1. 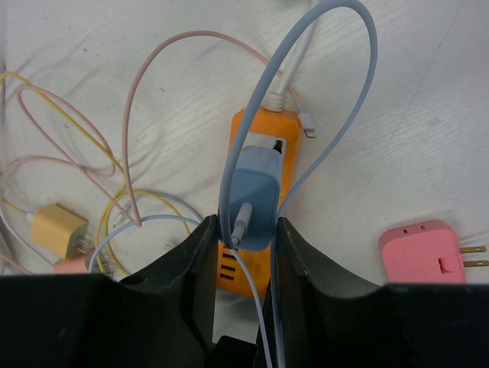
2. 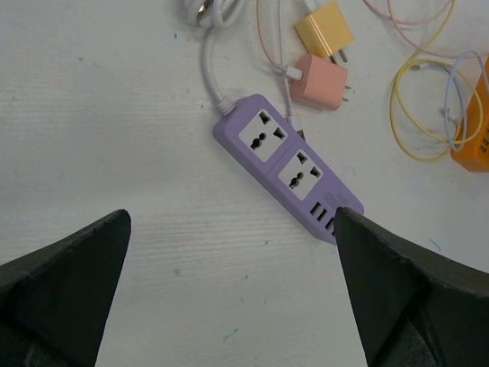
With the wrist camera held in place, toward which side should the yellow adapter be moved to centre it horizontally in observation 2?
left
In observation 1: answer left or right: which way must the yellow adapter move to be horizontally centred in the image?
right
